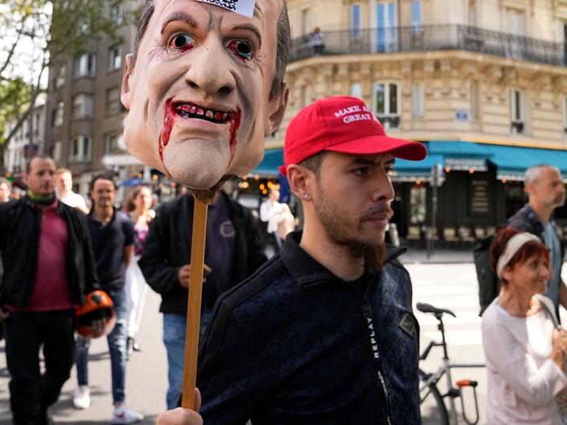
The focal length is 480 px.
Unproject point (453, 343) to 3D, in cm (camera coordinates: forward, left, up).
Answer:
(618, -216, -167)

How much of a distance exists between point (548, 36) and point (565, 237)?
8354 millimetres

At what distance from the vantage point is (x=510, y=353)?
2802 millimetres

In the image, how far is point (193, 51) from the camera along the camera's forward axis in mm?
1007

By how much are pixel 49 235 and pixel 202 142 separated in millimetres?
3001

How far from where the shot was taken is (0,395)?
4.47m

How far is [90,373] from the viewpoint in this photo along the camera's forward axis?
5.16 meters

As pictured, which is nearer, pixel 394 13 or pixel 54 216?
pixel 54 216

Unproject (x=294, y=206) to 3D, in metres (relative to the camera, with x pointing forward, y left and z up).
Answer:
(17.43, -0.38, 0.21)

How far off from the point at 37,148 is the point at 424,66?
16.1 metres

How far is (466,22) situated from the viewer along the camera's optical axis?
1908cm

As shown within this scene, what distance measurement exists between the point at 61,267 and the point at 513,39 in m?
20.5

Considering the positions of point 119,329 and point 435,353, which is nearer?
point 119,329

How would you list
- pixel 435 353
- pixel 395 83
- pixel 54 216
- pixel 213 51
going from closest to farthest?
pixel 213 51 < pixel 54 216 < pixel 435 353 < pixel 395 83

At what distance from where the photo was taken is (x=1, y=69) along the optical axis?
15.5m

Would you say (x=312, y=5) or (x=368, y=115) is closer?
(x=368, y=115)

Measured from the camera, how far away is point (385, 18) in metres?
19.3

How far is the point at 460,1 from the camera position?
62.1 ft

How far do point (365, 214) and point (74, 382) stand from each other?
179 inches

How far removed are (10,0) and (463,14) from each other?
1597 centimetres

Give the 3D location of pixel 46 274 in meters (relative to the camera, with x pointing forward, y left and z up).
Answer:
(3.43, 1.72, -0.45)

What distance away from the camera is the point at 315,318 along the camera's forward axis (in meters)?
1.47

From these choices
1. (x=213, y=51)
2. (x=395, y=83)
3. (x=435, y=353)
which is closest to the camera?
(x=213, y=51)
